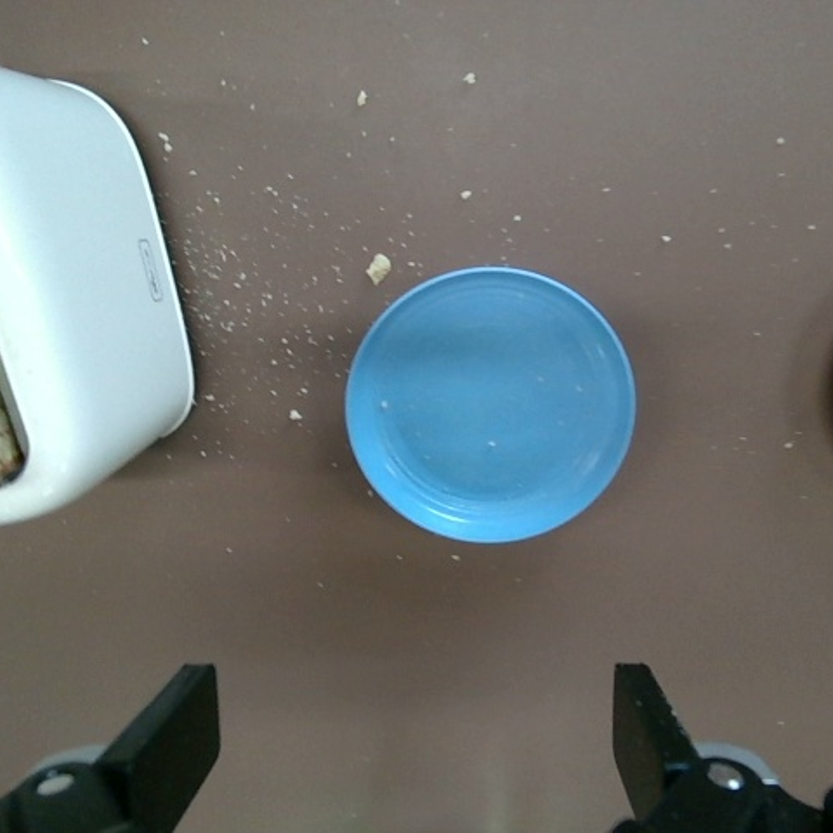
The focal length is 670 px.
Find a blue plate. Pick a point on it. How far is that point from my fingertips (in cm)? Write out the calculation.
Where the fingertips would meet: pixel (418, 678), depth ≈ 16.4 cm
Blue plate: pixel (491, 389), depth ≈ 47.7 cm
Forward = object depth - fingertip depth = 47.7 - 16.4 = 31.3 cm
Right of the fingertips ≈ 3.3 cm
Down from the fingertips ≈ -8.6 cm
Straight-line distance = √(forward² + right² + down²) = √(31.3² + 3.3² + (-8.6)²) = 32.6 cm
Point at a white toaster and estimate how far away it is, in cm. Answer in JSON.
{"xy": [28, 169], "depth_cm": 30.8}
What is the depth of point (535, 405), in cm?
48.0
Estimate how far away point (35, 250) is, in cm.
30.8
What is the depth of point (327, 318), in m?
0.465
